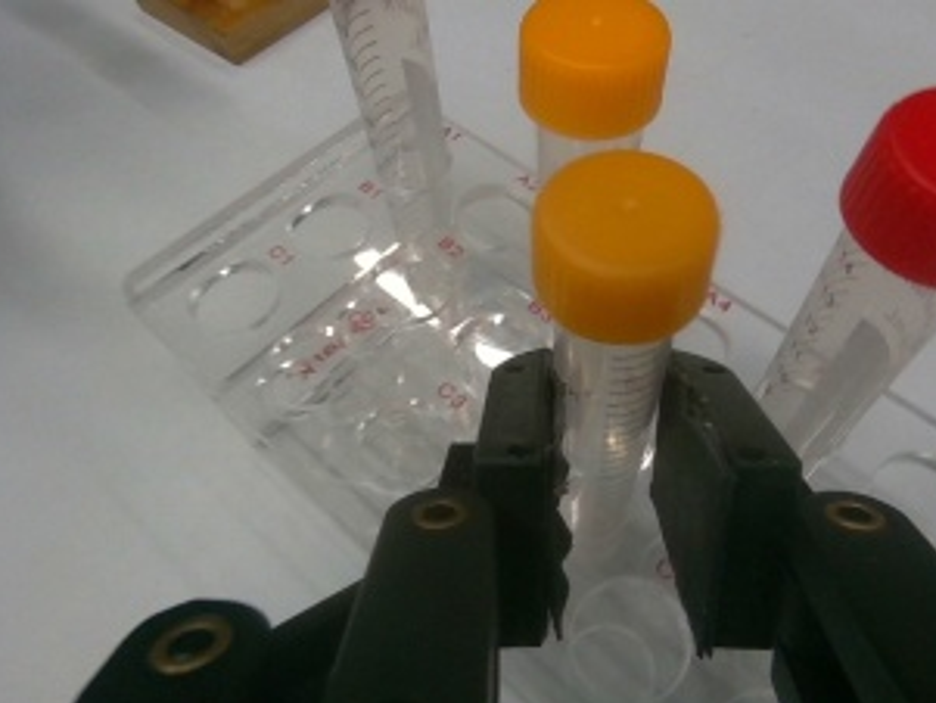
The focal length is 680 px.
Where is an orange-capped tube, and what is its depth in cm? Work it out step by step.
Pixel: (592, 41)
Edge pixels: (520, 90), (660, 90)
Span in the image = 660 - 520 = 140 px
Real span ≈ 1.9 cm
Distance from the camera = focal length · real span / span in the image = 680 · 1.9 / 140 = 9.2 cm
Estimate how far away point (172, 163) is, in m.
0.249
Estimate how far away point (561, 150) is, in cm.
9.7
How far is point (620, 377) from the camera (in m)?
0.083
